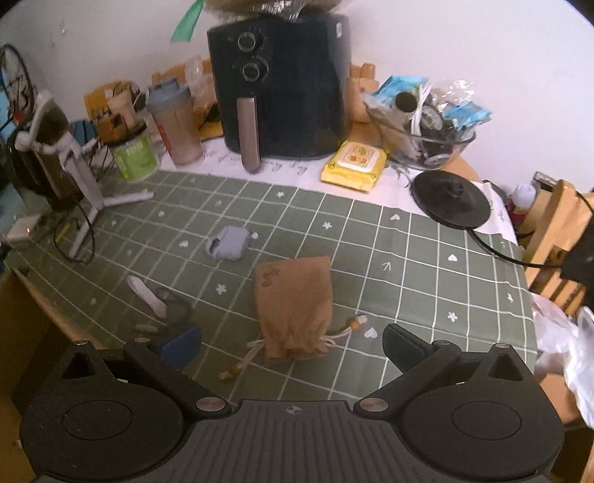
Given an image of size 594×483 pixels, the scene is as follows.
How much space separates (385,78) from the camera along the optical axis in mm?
607

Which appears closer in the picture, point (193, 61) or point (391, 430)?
point (391, 430)

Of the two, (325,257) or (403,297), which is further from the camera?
(325,257)

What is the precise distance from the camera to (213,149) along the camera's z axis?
592 millimetres

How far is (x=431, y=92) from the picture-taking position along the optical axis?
16.57 inches

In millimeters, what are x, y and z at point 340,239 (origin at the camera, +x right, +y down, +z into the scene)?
(68, -28, 393)

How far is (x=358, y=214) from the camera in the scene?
0.423 m

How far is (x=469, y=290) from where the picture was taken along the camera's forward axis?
1.055ft

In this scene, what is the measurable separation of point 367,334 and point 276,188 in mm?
297

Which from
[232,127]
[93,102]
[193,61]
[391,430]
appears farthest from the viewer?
[93,102]

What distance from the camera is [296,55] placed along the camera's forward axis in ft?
1.170

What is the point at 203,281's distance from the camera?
1.194ft

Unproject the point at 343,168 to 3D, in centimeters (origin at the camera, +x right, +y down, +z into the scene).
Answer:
(8.6, -15.1, 44.4)

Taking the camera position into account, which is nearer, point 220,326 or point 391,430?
point 391,430

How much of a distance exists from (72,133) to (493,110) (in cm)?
172.1

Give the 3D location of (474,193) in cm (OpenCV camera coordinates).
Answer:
(33.1, -12.0, 42.1)

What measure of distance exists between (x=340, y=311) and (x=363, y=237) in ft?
0.405

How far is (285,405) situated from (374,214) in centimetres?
40.0

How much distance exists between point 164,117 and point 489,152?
83.9 centimetres

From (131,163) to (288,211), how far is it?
14.58 inches

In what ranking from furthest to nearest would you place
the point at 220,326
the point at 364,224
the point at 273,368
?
the point at 364,224 > the point at 220,326 > the point at 273,368

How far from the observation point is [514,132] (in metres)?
0.535

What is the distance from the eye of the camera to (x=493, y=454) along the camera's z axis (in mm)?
33
